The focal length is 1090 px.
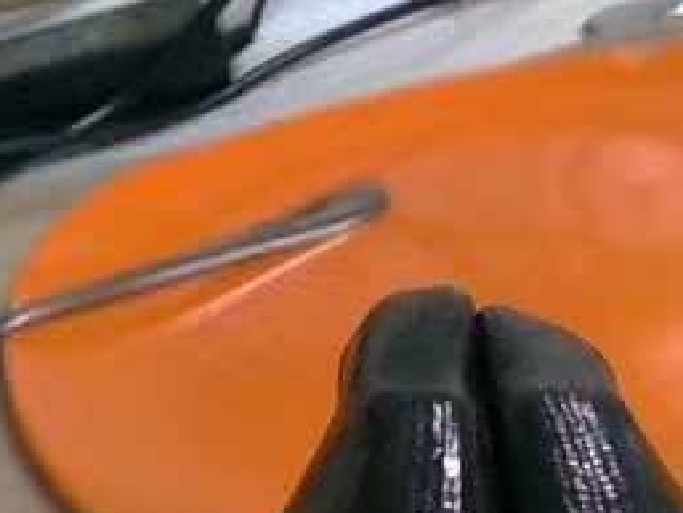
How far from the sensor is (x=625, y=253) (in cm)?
25.1

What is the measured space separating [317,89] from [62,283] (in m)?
0.159

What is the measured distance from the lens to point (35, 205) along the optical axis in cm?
35.3

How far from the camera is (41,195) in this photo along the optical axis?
35.8 cm

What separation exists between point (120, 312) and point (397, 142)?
0.328 ft

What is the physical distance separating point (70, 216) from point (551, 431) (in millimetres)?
266

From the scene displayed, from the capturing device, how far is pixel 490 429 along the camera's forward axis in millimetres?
78

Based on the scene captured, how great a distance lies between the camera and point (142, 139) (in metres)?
0.409

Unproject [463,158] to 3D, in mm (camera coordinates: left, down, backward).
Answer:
(-36, -28, -311)

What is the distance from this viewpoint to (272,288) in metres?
0.277

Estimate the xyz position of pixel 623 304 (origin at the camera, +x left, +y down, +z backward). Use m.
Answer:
(-0.063, 0.011, -0.237)

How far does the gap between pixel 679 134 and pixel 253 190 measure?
12.3 centimetres

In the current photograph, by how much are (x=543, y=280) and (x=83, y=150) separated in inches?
8.44

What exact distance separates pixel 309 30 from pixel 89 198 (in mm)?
165

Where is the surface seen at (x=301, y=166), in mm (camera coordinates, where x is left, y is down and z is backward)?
(11, -27, -328)

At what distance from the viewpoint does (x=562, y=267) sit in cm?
25.3

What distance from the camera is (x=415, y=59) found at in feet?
1.393

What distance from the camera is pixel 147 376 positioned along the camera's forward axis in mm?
254
